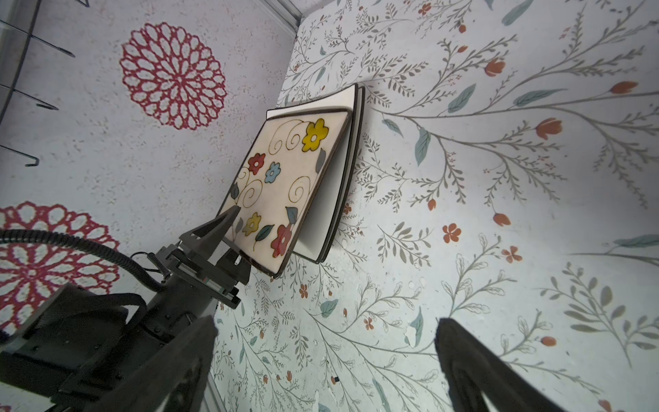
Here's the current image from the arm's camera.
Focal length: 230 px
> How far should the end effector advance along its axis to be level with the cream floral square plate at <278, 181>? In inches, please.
9.8 inches
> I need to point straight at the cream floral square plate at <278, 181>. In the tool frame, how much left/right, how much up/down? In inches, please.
2.6 inches left, 1.5 inches down
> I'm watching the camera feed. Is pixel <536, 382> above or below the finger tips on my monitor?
below
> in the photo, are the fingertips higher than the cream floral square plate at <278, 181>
no
